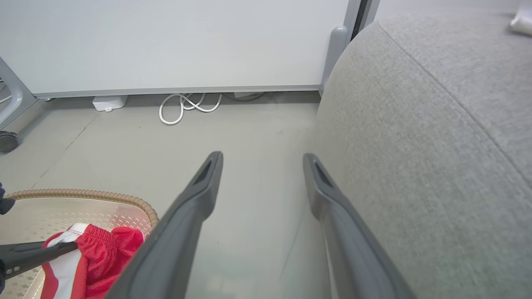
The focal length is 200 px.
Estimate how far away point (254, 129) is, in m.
0.604
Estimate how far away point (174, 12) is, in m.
0.466
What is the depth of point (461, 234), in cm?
9.4
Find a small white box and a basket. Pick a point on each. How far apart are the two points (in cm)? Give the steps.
Small white box: at (113, 102), depth ~ 66.7 cm
Basket: at (48, 209), depth ~ 30.2 cm
Offset in the image plane ~ 29.8 cm
Depth offset = 66.7 - 30.2 = 36.5 cm
Straight-line distance = sqrt(offset in the image plane**2 + depth offset**2) = sqrt(29.8**2 + 36.5**2) = 47.1 cm
